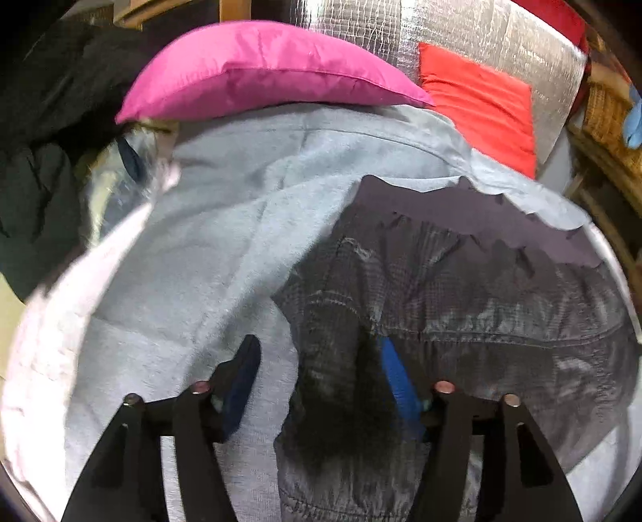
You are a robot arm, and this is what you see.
Estimate the depth separation of point (451, 140) relative to point (256, 115). Answer in cm.
7.5 cm
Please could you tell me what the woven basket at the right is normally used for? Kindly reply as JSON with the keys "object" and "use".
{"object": "woven basket", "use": "holding or storing items"}
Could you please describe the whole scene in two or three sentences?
A dark, wrinkled garment with a ribbed edge lies on a light grey cloth, with bright cushions and a shiny silver surface behind it. Black gripper parts reach in from the bottom of the view, and there is dark fabric on the left and a wicker basket on the right.
Estimate how far from the lens point (257, 140) is. Answer in cm.
29.5 cm
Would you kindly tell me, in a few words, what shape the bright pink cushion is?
Roughly rectangular, with pointed corners
Depth comparison between the light grey blanket at (209, 249) and the red cushion at (481, 105): which is farther?
the red cushion
